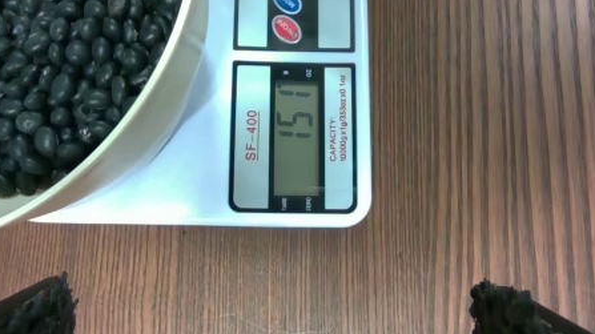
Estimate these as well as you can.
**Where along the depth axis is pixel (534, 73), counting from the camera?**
approximately 209 mm

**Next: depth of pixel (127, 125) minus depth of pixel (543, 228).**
approximately -93 mm

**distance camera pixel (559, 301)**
approximately 198 mm

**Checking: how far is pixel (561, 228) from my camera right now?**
approximately 201 mm

